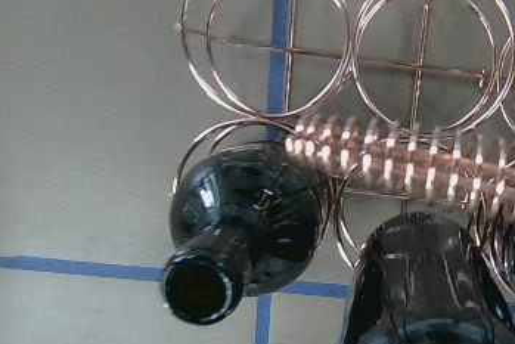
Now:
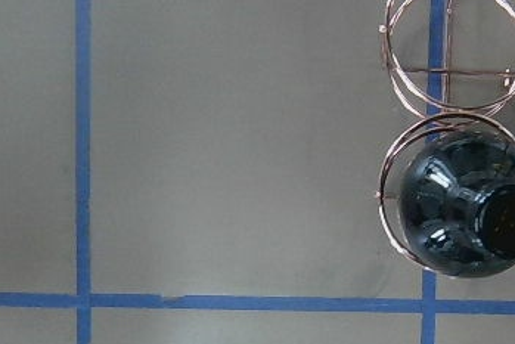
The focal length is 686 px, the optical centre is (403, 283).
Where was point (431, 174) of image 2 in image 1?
[202, 189]
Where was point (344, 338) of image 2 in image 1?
hidden
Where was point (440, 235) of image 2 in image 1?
hidden
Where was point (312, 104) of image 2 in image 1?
[149, 71]
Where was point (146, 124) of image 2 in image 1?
out of view
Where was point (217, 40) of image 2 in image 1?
out of view
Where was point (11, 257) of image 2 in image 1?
out of view
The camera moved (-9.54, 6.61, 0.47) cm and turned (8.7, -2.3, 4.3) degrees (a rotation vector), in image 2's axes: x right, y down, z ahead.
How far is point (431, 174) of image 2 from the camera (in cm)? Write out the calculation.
In image 1: (202, 189)
Lens distortion: small
Corrected for the turn = (202, 189) rotated by (-8.7, 2.3, -4.3) degrees = (231, 308)
Parallax in x = 231 - 431 = -200 px
Pixels from centre = 231 - 403 = -172 px
Depth = (focal length · move right - pixels from centre · move ahead) / parallax = (686 · (-9.54) - (-172) · 0.47) / (-200) = (-6544.44 - (-80.84)) / (-200) = -6463.6 / (-200) = 32.3 cm
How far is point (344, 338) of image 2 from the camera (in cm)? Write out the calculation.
In image 1: hidden, so can't triangulate
Depth ≈ 49.1 cm
